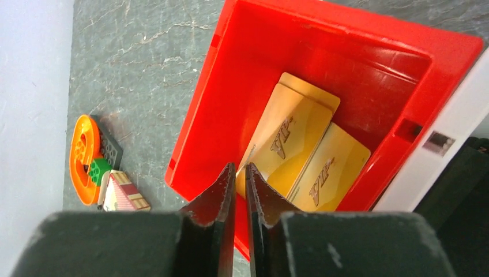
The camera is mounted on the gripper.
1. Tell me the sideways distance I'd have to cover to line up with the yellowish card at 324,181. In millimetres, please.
58 millimetres to the right
